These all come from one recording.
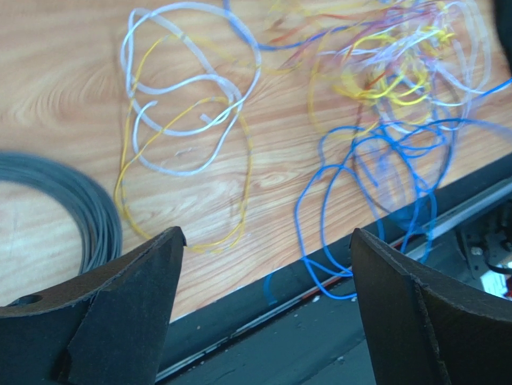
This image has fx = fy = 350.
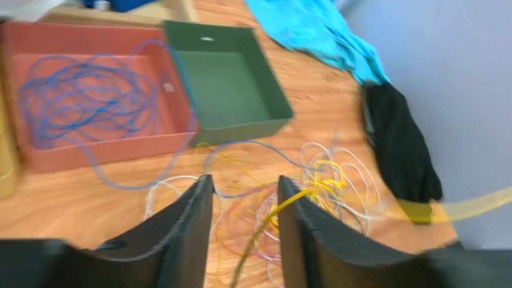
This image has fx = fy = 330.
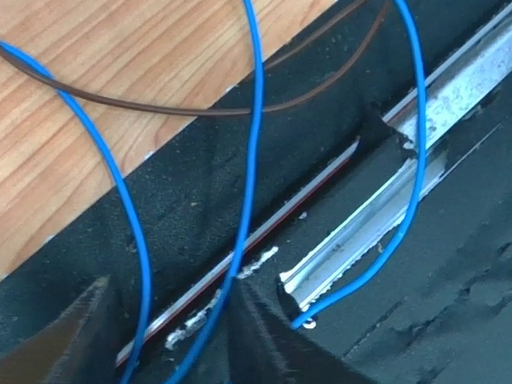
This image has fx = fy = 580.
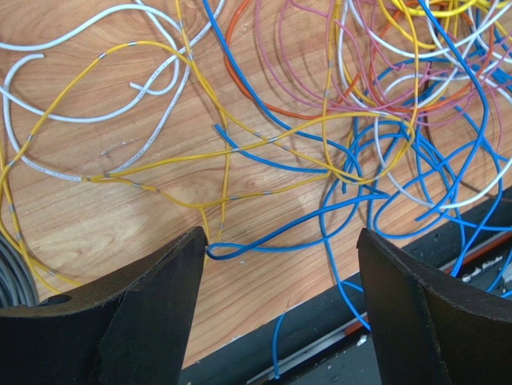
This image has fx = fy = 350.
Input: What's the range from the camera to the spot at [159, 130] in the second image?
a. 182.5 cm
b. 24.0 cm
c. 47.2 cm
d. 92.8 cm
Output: c. 47.2 cm
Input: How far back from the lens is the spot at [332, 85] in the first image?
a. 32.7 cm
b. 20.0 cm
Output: a. 32.7 cm
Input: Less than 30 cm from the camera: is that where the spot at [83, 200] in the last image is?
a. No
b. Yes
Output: b. Yes
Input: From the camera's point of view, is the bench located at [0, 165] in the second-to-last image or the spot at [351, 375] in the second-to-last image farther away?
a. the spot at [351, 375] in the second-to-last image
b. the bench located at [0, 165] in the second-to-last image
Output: b. the bench located at [0, 165] in the second-to-last image
